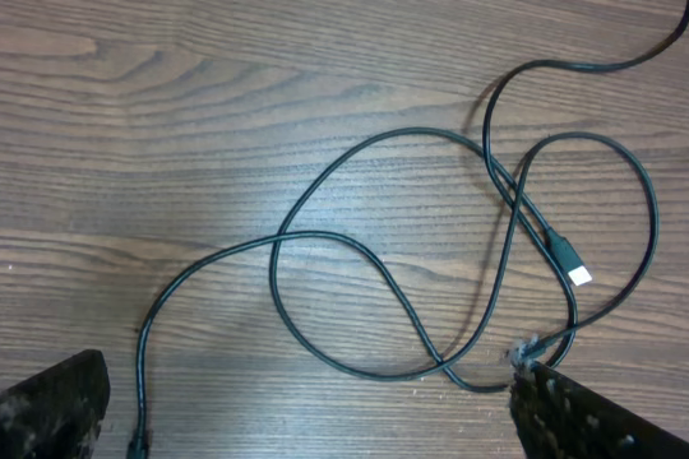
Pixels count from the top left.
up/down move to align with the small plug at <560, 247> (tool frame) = 7 centimeters down
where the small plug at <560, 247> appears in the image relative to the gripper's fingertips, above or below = above
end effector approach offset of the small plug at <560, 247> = 20 centimeters
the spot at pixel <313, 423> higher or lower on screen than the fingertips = lower
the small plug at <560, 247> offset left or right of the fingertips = 18 centimeters to the right
